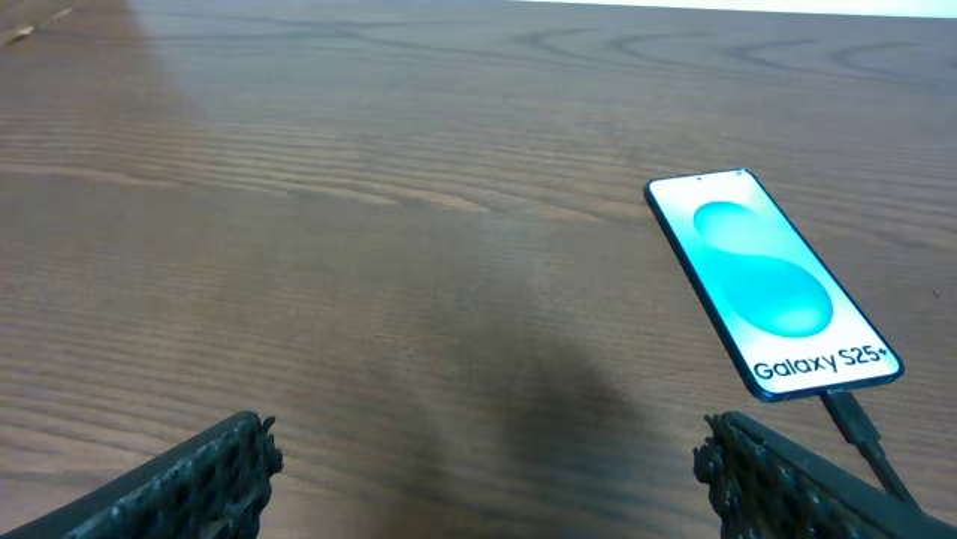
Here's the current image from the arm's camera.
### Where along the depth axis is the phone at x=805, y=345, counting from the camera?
9.4 in

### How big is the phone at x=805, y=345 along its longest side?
6.1 in

